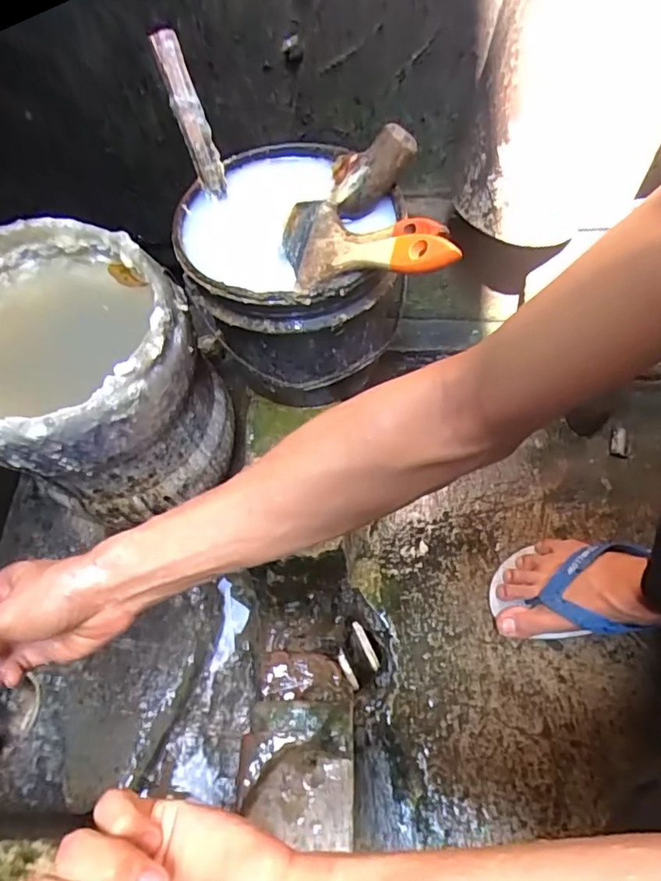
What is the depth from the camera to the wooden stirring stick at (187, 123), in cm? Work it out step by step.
Edges: (158, 29), (220, 198)
Actual span across the line of sight ≈ 15.6 cm
Span in pixels = √((220 - 158)² + (198 - 29)²) = 180 px
Focal length ≈ 550 px
Distance from the camera = focal length × actual span / span in pixels = 550 × 15.6 / 180 = 47.7 cm
